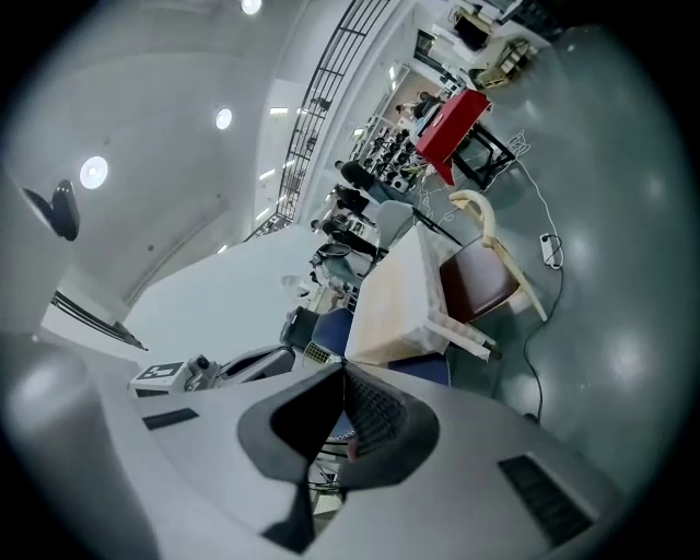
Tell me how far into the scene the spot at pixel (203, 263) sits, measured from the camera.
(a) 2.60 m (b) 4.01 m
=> a
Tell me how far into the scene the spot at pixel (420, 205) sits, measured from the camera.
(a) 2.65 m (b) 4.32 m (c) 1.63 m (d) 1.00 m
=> a
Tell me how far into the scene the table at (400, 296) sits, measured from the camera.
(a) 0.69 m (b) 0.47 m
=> a
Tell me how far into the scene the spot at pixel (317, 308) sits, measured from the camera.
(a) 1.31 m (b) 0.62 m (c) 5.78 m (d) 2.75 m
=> d
